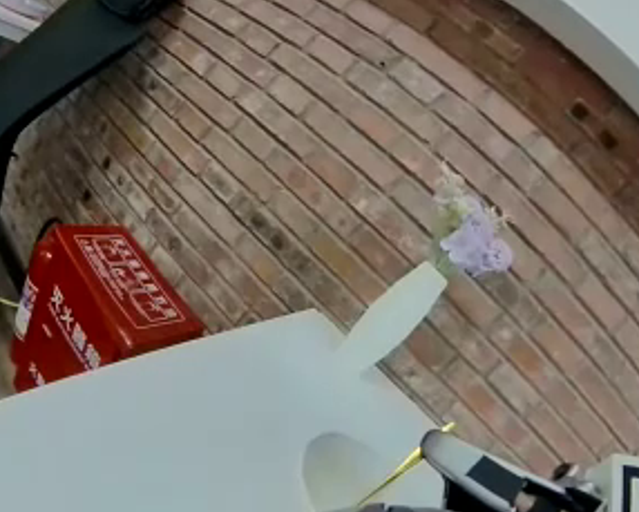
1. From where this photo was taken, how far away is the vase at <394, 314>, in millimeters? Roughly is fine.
~498 millimeters
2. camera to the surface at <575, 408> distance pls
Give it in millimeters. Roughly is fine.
~488 millimeters
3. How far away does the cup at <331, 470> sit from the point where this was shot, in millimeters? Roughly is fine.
~191 millimeters
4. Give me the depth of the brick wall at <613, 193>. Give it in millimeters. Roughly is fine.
~497 millimeters
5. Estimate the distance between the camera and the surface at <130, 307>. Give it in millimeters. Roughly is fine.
~654 millimeters
